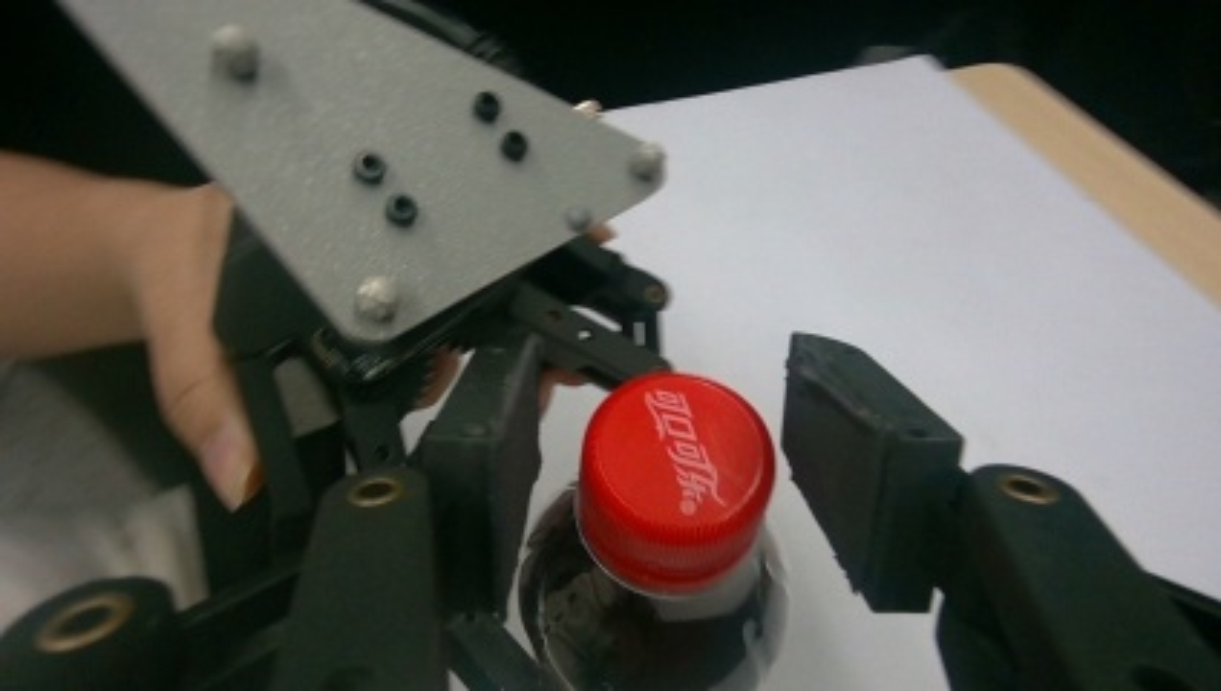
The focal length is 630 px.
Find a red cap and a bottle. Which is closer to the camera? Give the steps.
Red cap: at (681, 453), depth ≈ 9.2 cm
Bottle: at (698, 620), depth ≈ 12.0 cm
Depths: 9.2 < 12.0
Closer: red cap
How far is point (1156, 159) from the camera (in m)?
1.246
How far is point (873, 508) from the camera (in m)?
0.075
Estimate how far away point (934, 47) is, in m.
1.325
